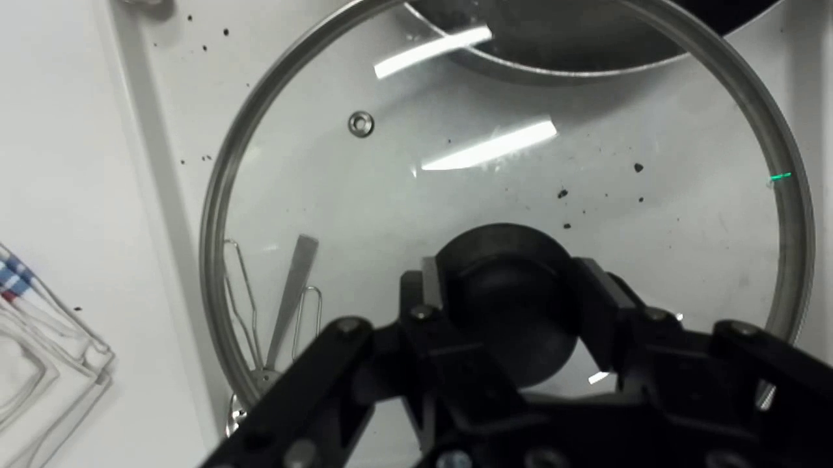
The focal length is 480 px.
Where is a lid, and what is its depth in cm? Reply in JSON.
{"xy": [394, 150], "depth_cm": 34.7}
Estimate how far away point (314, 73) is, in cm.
34.1
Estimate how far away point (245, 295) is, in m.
0.38
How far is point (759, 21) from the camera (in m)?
0.31
